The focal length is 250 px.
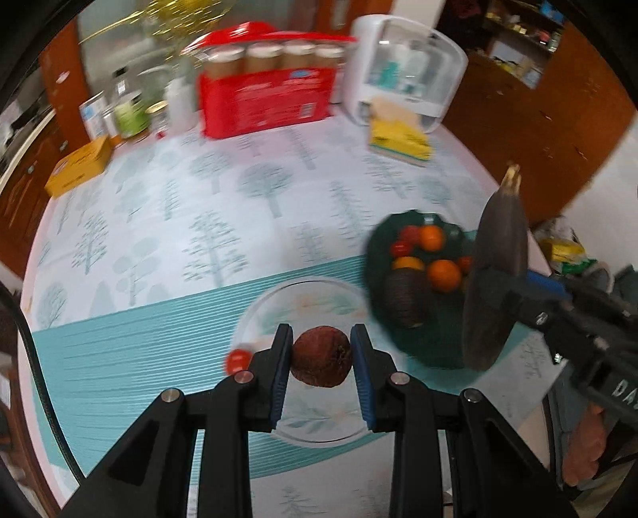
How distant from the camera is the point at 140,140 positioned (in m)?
0.395

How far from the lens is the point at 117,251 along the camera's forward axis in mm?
273

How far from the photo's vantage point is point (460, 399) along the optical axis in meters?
0.061

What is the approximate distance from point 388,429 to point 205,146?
50.2cm

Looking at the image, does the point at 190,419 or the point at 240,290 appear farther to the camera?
the point at 240,290

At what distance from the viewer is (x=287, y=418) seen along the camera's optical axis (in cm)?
22.1

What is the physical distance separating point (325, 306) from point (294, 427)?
144 millimetres

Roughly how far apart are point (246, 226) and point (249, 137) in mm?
231

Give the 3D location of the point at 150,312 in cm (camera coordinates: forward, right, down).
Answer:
(24.6, -20.5, 5.2)

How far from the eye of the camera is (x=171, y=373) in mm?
220

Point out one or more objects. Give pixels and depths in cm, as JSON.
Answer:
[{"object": "round table", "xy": [279, 191], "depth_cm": 36.1}, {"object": "small brown fruit", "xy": [321, 356], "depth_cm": 10.4}, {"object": "white plate", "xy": [319, 432], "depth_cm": 21.8}]

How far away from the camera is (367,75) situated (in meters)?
0.377

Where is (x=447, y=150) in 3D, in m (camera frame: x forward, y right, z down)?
(0.526, 0.345, -0.315)

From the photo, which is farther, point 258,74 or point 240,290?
point 258,74

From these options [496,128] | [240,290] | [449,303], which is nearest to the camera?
[240,290]

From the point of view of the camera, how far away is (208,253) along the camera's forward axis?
0.295 meters

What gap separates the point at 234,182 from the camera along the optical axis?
0.359m

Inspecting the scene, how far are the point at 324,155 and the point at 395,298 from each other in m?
0.302
